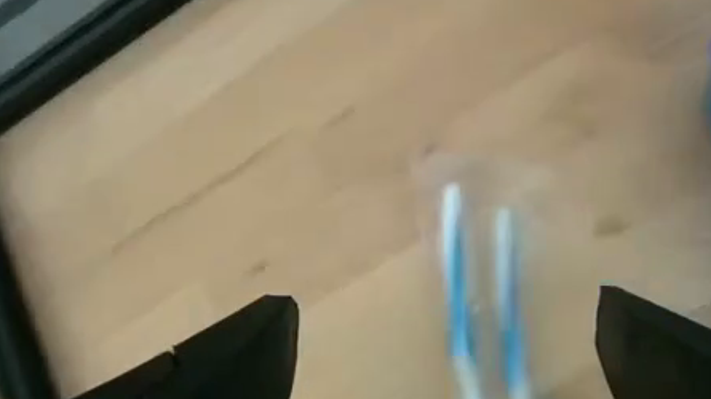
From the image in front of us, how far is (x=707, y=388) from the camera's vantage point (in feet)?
0.222

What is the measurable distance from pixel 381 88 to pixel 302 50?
54mm

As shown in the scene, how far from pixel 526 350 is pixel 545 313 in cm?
2.0

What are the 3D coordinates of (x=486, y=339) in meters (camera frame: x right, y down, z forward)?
(0.064, 0.068, 0.247)

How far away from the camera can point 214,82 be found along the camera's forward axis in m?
0.315

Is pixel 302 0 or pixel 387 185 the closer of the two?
pixel 387 185

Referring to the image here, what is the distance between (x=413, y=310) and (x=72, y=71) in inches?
10.18

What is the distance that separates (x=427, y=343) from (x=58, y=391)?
0.216 m

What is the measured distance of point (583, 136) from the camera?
25.0 centimetres

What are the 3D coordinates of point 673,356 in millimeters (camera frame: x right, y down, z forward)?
(49, 24, 75)

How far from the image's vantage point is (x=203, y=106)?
31.4cm

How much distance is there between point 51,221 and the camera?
0.330 meters

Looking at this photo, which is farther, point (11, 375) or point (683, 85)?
point (11, 375)

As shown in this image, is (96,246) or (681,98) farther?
(96,246)

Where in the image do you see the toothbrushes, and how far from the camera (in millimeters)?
(460, 312), 253 millimeters

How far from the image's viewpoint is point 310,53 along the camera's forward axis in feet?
0.988

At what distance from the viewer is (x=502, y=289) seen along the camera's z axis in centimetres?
24.9

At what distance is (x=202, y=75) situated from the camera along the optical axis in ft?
1.046
